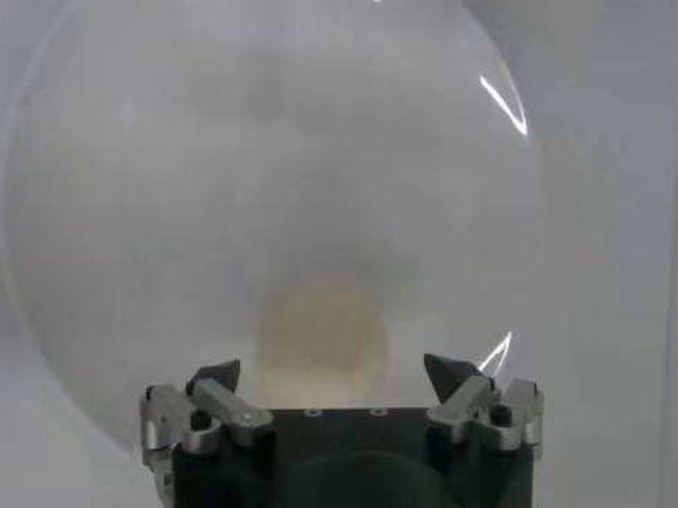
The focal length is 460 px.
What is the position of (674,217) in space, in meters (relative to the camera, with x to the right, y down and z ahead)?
(0.276, -0.030, 0.388)

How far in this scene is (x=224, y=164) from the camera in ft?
0.820

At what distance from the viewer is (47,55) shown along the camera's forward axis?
20.6 cm

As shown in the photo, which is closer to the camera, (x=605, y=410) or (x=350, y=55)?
(x=350, y=55)

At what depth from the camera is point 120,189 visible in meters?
0.229

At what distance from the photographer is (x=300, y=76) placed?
0.862ft

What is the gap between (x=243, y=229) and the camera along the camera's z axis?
0.255 m

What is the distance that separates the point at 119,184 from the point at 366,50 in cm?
16.2

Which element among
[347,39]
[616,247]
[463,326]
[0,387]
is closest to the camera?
[0,387]

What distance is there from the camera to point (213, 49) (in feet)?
0.795

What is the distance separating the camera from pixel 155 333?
0.781ft

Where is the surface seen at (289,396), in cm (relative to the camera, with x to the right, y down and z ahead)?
(-2.9, 8.3, 26.2)

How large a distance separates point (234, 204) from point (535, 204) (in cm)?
19.9

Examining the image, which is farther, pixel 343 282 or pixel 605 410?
pixel 605 410

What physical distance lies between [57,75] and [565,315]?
1.174 ft

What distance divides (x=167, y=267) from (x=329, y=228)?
0.096 metres

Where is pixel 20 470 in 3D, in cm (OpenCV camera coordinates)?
(-16.2, 11.0, 21.8)

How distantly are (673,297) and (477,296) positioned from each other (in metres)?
0.200

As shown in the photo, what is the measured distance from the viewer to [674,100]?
0.383 metres

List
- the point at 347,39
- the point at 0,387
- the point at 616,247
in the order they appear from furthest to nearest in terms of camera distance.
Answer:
the point at 616,247 > the point at 347,39 > the point at 0,387

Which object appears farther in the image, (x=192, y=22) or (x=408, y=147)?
(x=408, y=147)

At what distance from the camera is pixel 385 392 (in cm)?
28.8

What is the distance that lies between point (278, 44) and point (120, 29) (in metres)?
0.082
